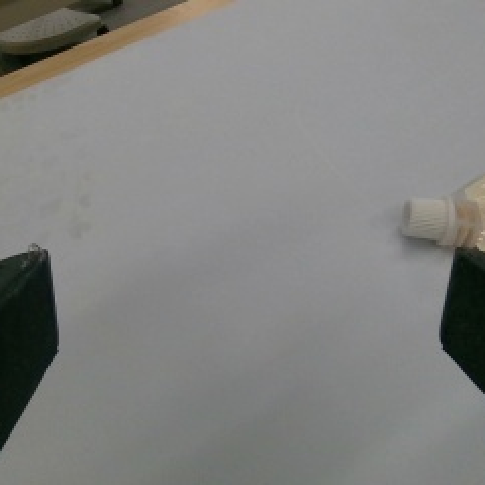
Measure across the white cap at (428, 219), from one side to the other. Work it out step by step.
Physical span ≈ 1.6 cm
Opposite edges: (428, 199), (428, 237)
Span in pixels = 237 - 199 = 38 px
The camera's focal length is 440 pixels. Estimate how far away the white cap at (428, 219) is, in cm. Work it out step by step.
Depth = focal length × physical span / span in pixels = 440 × 1.6 / 38 = 18.5 cm
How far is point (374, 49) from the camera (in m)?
0.297
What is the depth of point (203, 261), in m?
0.210
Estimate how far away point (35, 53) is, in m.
1.745
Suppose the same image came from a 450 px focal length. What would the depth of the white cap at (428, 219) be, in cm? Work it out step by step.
Depth = focal length × physical span / span in pixels = 450 × 1.6 / 38 = 18.9 cm
